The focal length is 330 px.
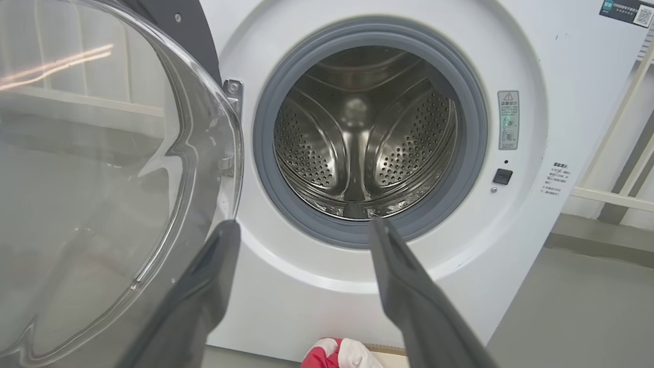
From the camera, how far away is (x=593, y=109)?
0.42 meters

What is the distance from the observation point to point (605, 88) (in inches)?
16.27

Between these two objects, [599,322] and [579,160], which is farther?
[599,322]

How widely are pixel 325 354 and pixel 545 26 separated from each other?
54.1 centimetres

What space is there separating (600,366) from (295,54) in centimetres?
101.7

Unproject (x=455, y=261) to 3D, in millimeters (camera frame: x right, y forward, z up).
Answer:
(205, 541, -123)

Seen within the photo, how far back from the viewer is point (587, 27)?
0.39 meters

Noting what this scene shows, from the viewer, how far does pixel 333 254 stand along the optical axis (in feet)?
1.84

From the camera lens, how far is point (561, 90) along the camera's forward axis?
0.42m

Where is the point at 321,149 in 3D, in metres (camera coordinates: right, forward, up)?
(-0.008, 0.529, 0.055)

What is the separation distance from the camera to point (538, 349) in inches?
32.84

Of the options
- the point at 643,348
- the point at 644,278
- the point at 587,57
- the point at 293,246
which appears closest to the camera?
the point at 587,57

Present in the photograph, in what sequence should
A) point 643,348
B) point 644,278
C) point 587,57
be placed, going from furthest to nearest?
point 644,278 → point 643,348 → point 587,57

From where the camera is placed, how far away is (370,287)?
56.6 centimetres

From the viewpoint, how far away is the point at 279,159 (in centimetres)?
52.1

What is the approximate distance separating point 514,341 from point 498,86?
70.9cm

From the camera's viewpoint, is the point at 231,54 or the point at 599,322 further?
the point at 599,322

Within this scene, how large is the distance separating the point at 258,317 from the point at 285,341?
72 millimetres

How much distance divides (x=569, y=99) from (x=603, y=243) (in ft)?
4.09

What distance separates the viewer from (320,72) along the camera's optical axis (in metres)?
0.47

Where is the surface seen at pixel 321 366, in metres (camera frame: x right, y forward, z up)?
(-0.008, 0.500, -0.276)

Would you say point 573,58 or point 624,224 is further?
point 624,224

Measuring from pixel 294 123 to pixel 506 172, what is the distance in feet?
1.05
